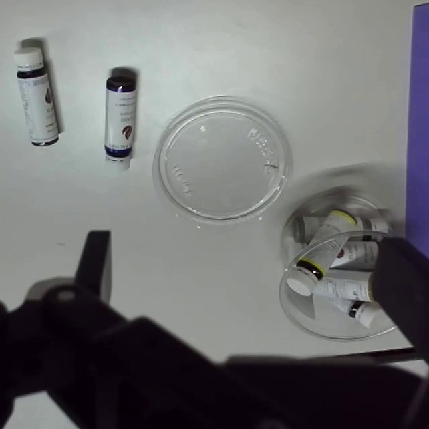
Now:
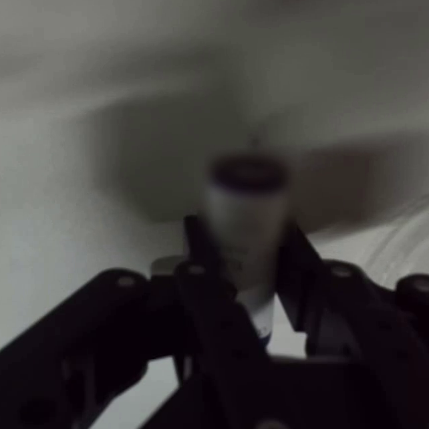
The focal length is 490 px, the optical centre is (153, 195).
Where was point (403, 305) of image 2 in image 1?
on the gripper
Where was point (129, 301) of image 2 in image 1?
on the gripper
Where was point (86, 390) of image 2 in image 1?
on the gripper
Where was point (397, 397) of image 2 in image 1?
on the gripper
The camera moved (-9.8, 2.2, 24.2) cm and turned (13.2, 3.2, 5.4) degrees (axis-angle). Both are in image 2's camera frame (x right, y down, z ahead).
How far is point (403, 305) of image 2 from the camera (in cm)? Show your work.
In image 1: it moves with the camera, so can't triangulate
Estimated depth ≈ 12.0 cm
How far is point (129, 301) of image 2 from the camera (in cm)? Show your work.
In image 1: it moves with the camera, so can't triangulate
Estimated depth ≈ 11.5 cm
